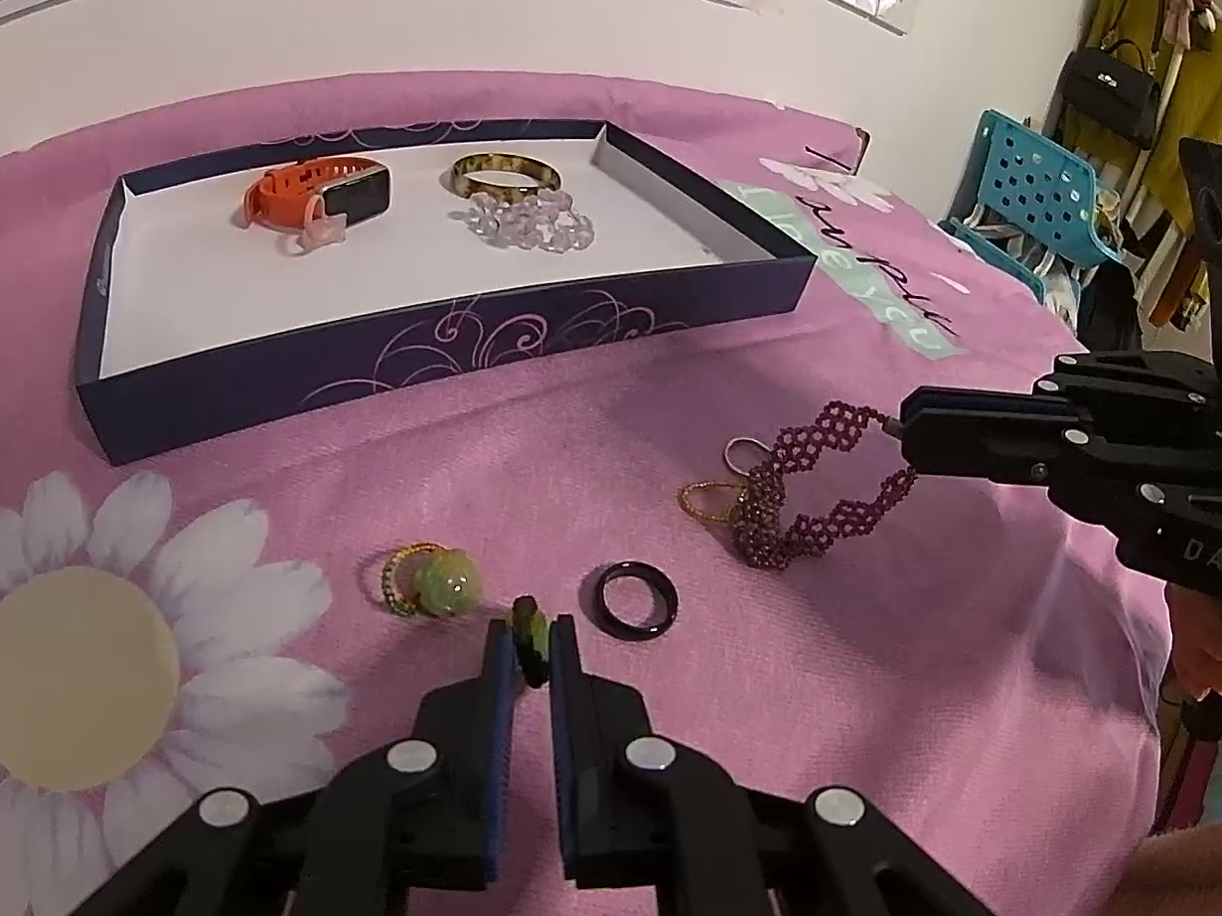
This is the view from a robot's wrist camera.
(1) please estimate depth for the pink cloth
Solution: 14.9 cm
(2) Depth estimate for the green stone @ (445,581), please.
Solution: 14.0 cm
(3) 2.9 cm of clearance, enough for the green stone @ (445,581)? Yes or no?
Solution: yes
